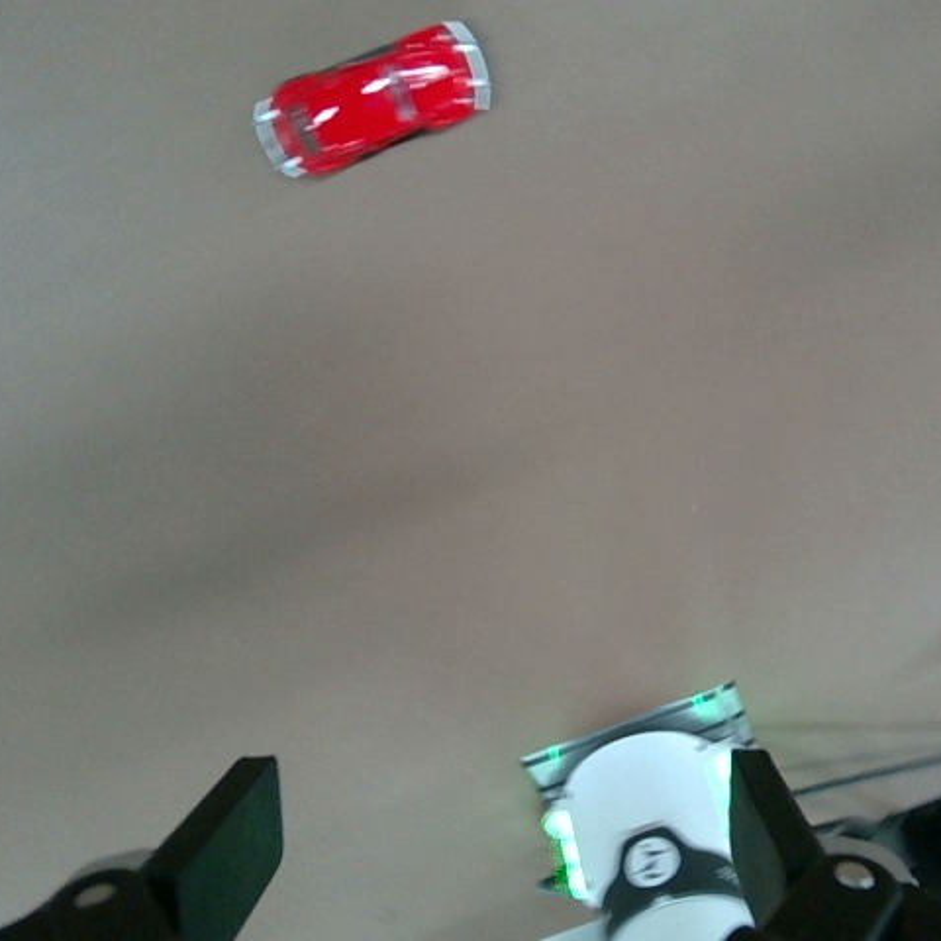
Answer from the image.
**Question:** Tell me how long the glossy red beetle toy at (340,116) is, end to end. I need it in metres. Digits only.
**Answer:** 0.126

